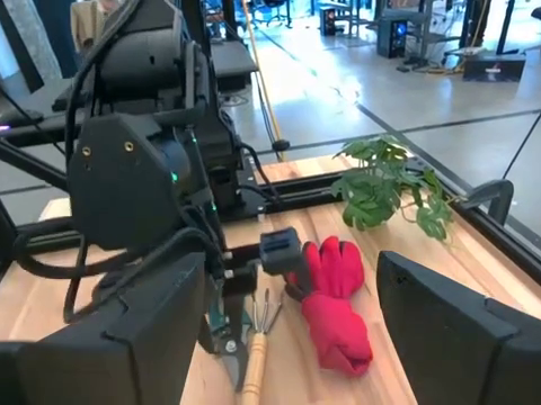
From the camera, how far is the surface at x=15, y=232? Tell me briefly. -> Estimated at 0.57 m.
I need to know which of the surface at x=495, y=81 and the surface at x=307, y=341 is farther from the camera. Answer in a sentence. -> It's the surface at x=495, y=81.
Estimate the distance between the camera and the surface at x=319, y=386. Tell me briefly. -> Estimated at 0.37 m.
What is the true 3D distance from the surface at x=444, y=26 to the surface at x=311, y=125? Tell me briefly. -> Around 2.72 m, point to point.
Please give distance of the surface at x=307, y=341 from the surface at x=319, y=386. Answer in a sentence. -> That's roughly 0.05 m.
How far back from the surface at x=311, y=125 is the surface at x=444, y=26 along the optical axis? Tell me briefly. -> 1.37 m behind.
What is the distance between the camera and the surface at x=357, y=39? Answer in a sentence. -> It's about 5.76 m away.
